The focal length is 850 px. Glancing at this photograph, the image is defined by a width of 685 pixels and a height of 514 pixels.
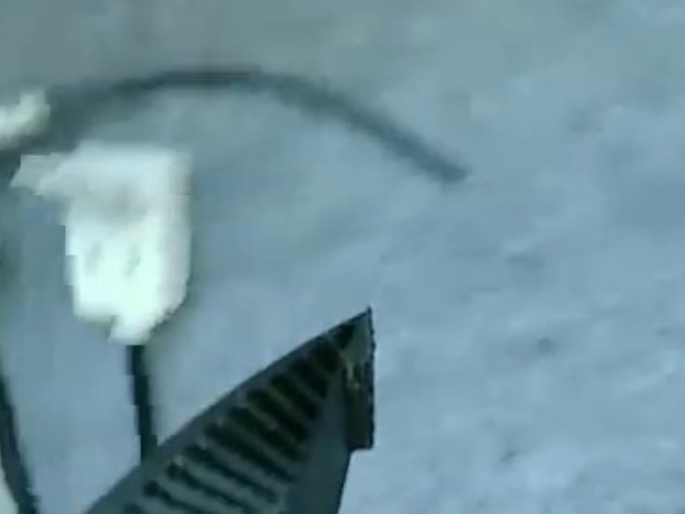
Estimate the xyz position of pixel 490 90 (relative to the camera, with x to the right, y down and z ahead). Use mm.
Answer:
(42, -47, 234)

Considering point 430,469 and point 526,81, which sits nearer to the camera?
point 526,81

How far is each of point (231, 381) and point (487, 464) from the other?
0.081m

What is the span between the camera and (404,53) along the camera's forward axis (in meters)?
0.237

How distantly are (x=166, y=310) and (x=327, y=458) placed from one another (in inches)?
5.89

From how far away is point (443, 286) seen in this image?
0.805ft

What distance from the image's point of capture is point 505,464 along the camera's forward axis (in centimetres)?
25.0

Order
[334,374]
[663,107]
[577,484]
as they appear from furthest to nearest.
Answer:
[577,484] → [663,107] → [334,374]

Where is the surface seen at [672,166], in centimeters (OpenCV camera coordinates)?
(9.1, -2.5, 22.8)

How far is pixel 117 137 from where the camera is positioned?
0.844 ft

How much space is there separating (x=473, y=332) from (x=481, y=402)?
2.1 centimetres

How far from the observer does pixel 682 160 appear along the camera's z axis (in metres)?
0.227

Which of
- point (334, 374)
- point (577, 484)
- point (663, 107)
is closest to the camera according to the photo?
point (334, 374)

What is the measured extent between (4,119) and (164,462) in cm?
17.3

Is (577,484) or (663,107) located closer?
(663,107)

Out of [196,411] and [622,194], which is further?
[196,411]

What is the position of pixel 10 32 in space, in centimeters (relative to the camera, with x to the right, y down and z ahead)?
(-9.8, -6.6, 25.8)

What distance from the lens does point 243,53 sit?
246mm

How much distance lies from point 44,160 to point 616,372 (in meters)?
0.179

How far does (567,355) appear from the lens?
0.241 m

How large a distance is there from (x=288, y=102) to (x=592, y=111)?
86 mm

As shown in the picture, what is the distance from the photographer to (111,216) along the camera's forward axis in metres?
0.238

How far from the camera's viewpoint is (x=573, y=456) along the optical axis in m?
0.246
